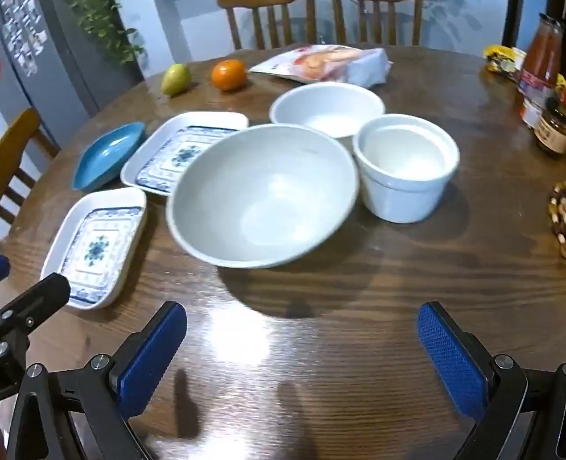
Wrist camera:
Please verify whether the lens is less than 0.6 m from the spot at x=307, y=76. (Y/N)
Y.
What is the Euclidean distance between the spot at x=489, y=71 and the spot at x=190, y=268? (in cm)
64.6 cm.
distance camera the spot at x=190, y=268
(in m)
0.229 m.
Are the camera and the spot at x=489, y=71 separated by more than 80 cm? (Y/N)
N.
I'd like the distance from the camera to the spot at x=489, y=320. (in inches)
6.1 in.
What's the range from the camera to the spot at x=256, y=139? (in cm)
23.6 cm.
